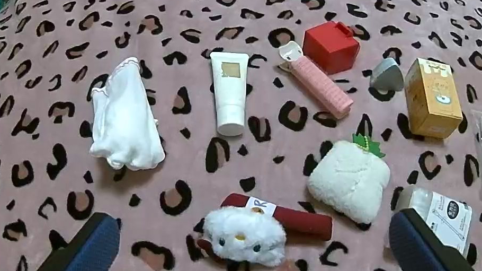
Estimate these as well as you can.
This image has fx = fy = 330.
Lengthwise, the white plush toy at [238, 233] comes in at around 2.7in.
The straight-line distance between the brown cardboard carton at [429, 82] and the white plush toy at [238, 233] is 9.9in.
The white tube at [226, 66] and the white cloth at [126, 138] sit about 5.6in from each other.
